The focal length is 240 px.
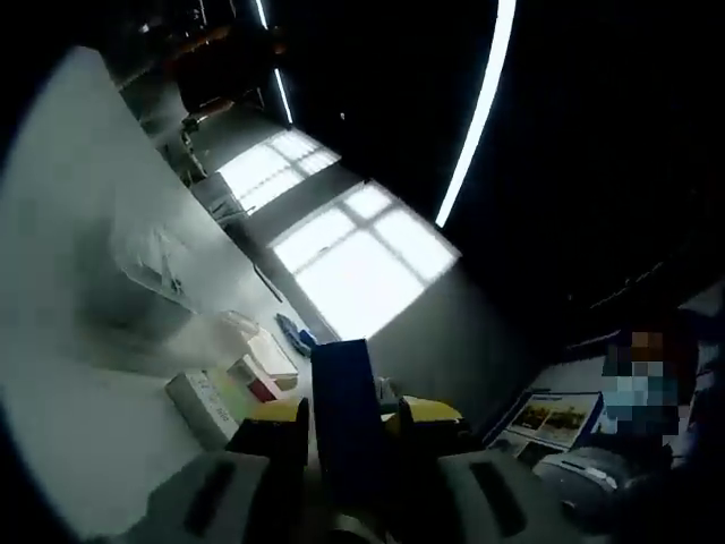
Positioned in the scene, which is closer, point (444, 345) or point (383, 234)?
point (444, 345)

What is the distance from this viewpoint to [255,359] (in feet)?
1.226

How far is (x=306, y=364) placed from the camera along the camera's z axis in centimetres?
83.2

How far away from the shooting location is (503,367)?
2070 millimetres

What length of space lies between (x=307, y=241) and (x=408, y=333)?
4.900 feet

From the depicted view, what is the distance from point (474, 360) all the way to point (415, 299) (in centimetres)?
88.3

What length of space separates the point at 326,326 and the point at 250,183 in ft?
8.171

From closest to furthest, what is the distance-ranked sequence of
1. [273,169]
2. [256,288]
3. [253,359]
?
[253,359] < [256,288] < [273,169]

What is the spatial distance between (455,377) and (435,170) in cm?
225.4

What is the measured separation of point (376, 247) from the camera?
2602 millimetres

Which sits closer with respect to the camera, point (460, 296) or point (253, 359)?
point (253, 359)

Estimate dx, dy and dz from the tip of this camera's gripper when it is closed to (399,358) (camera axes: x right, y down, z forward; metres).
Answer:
(0.384, 0.624, 2.048)

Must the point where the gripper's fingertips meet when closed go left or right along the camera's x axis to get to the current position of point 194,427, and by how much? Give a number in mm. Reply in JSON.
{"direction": "left", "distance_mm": 136}

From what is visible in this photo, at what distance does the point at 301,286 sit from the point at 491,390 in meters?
2.257

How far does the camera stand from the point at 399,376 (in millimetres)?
2108

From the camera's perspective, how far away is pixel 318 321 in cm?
232.5

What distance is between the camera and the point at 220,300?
0.445 metres

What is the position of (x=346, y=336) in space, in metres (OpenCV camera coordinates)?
(-0.123, 0.468, 2.269)

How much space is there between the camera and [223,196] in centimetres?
245.9

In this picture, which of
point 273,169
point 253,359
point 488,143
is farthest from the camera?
point 273,169

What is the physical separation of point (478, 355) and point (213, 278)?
2372 mm

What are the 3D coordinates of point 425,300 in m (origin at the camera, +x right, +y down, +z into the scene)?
(0.674, 0.139, 2.366)

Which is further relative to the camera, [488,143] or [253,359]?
[488,143]

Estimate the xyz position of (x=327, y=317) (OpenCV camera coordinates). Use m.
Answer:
(-0.305, 0.302, 2.337)

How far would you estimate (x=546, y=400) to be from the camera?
146.5cm

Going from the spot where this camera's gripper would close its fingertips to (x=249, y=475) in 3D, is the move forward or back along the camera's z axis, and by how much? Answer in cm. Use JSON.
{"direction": "back", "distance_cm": 7.7}

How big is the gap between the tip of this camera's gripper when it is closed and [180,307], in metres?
0.171
